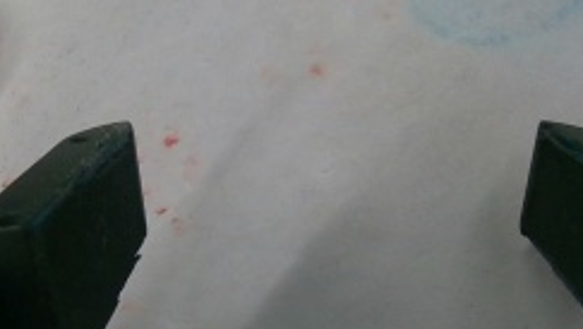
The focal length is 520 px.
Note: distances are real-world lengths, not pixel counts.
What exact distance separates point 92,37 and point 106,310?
0.399 ft

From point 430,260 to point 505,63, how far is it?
0.168 ft

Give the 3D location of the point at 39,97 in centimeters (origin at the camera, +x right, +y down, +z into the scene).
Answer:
(-8.5, -2.2, 17.9)

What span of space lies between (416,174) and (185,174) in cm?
6.2

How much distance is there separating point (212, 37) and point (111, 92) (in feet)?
0.121

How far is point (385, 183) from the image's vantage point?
121 mm

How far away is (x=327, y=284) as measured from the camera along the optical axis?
0.116 meters

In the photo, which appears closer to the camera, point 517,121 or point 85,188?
point 85,188

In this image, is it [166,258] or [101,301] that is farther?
[166,258]

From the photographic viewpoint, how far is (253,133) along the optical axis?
14.1cm

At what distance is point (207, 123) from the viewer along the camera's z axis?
0.148 metres

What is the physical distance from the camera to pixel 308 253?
0.120 meters

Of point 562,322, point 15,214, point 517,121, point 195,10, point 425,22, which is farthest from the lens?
point 195,10

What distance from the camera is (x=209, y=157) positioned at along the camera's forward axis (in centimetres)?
14.2

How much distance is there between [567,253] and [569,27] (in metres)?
0.064

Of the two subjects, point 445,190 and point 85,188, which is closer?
point 85,188

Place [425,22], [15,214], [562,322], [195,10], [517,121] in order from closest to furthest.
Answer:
[15,214], [562,322], [517,121], [425,22], [195,10]

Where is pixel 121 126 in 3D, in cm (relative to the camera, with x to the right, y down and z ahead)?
(-3.4, -0.8, 10.5)

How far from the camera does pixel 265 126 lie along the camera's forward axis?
14.0 centimetres

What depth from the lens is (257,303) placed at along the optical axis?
0.119 metres

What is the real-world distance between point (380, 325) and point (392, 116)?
0.050 meters

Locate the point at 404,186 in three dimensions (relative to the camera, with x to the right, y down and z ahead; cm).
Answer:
(2.6, 0.5, 11.9)

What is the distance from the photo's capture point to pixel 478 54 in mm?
127
